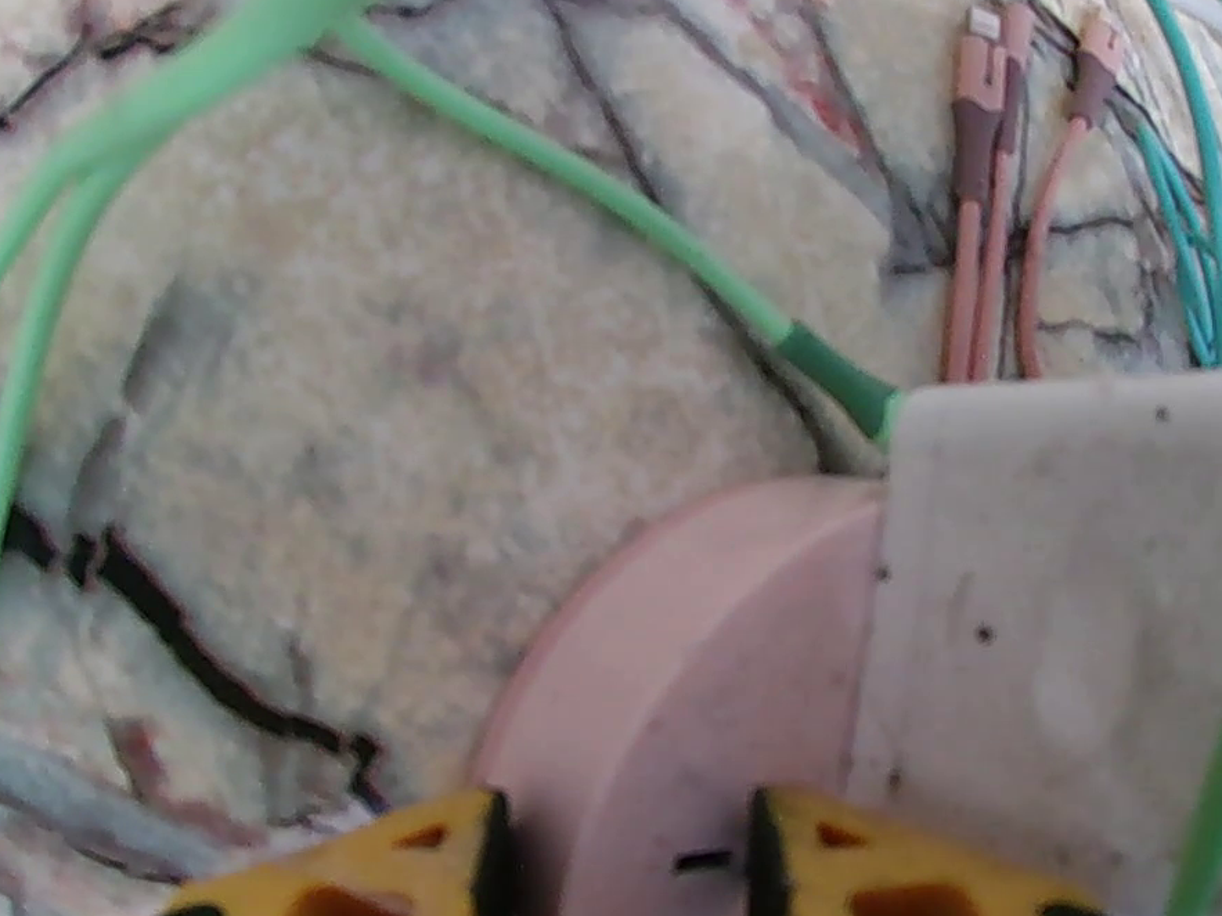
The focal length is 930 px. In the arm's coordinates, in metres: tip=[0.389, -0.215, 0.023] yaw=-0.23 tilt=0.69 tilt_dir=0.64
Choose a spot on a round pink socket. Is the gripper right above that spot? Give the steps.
Round pink socket: at (658, 684)
Where the gripper would land: (588, 797)
Gap right in the image ≈ 0.004 m
Gap up in the image ≈ 0.015 m
Image right, in the arm's axes = (cos(yaw), sin(yaw)) = (cos(-0.23), sin(-0.23)) = (0.974, -0.228)
Image up, in the arm's axes = (-sin(yaw), cos(yaw)) = (0.228, 0.974)
Move = gap right × image right + gap up × image up = 0.004 × (0.974, -0.228) + 0.015 × (0.228, 0.974) = (0.007, 0.014) m
Goal = tip + move = (0.389, -0.215) + (0.007, 0.014) = (0.396, -0.201) m
Length of the move = √(0.007² + 0.014²) = 0.016 m
Lined up (within 0.02 m)? 0.016 < 0.02, so yes
